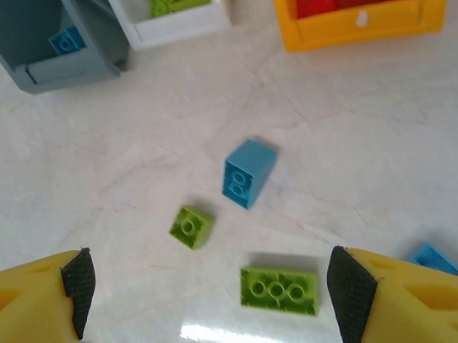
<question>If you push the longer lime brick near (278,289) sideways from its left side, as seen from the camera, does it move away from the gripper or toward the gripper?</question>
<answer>Away from the gripper</answer>
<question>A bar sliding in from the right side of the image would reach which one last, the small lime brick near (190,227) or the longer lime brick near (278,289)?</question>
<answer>The small lime brick</answer>
